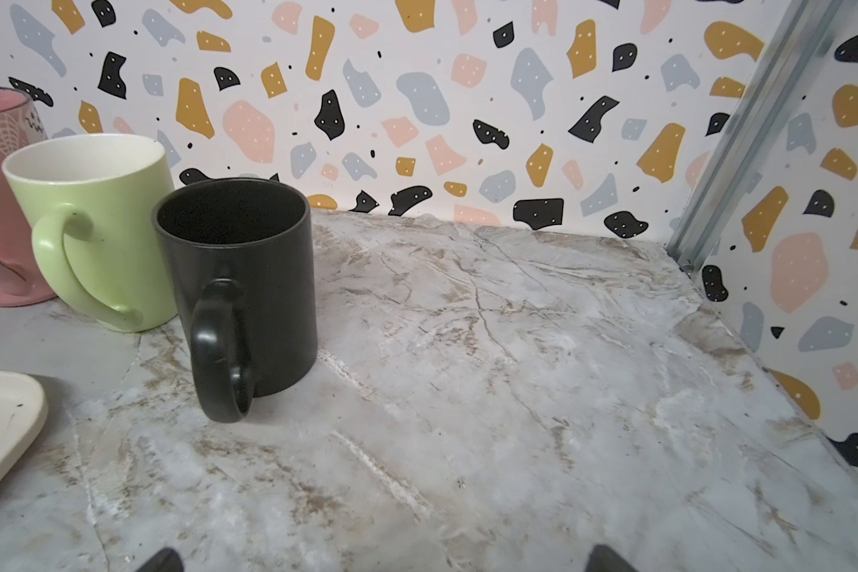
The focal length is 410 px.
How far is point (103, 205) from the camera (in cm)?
22.5
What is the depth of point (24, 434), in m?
0.202
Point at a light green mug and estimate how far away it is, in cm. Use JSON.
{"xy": [87, 184], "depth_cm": 21.6}
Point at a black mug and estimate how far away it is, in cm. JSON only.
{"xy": [233, 227], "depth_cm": 26.0}
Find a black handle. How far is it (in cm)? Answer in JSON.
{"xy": [221, 361], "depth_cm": 18.0}
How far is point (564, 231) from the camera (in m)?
0.481
